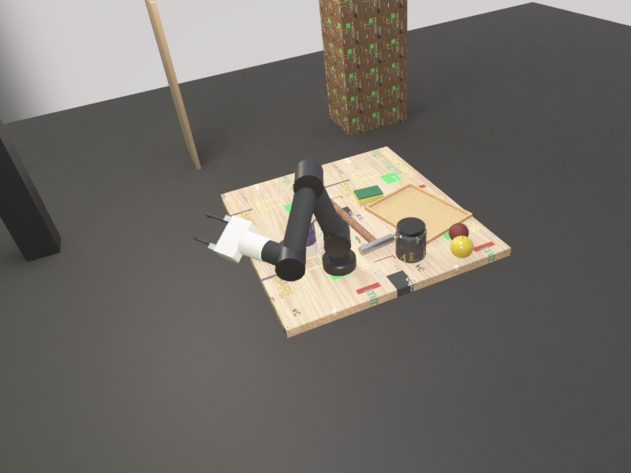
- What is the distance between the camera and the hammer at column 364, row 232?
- About 4.9 ft
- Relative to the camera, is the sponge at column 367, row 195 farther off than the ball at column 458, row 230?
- Yes
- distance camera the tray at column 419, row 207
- About 5.3 ft
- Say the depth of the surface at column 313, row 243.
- About 4.8 ft
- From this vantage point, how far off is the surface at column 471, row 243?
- About 4.5 ft
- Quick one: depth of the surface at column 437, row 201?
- About 5.4 ft
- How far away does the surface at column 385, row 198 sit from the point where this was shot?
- About 5.5 ft
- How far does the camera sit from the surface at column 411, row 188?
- About 5.6 ft
